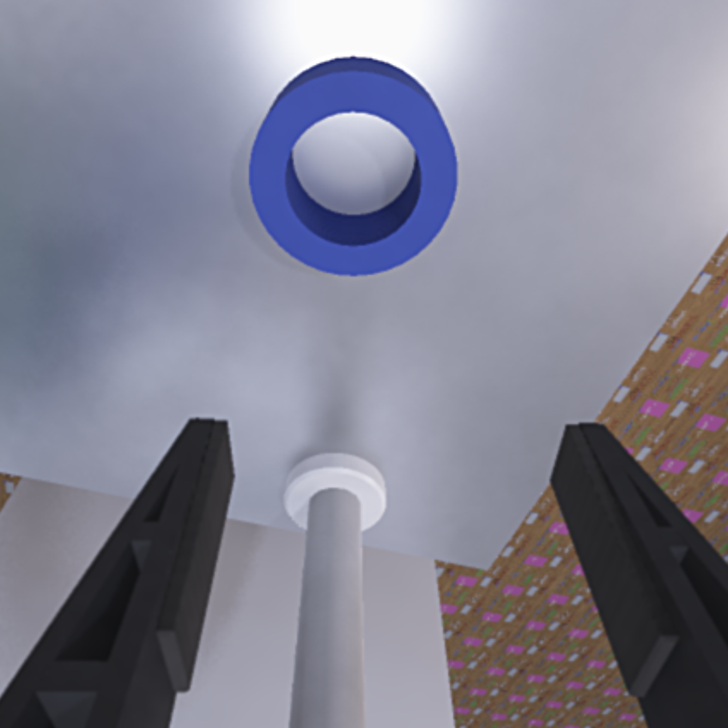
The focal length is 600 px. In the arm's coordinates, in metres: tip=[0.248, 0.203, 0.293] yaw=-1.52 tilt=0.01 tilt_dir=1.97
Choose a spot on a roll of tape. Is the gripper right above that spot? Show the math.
Roll of tape: pixel (339, 230)
Where the gripper would land: (370, 101)
Offset right in the image ≈ -0.018 m
Offset up in the image ≈ -0.070 m
Image right, in the arm's axes = (cos(yaw), sin(yaw)) = (cos(-1.52), sin(-1.52)) = (0.051, -0.999)
Image up, in the arm's axes = (-sin(yaw), cos(yaw)) = (0.999, 0.051)
Move = offset right × image right + offset up × image up = -0.018 × (0.051, -0.999) + (-0.070) × (0.999, 0.051) = (-0.071, 0.014) m
Target = tip + move = (0.248, 0.203) + (-0.071, 0.014) = (0.177, 0.217) m
Length of the move = √((-0.071)² + 0.014²) = 0.072 m
Lined up (within 0.02 m)? 0.072 ≥ 0.02, so no
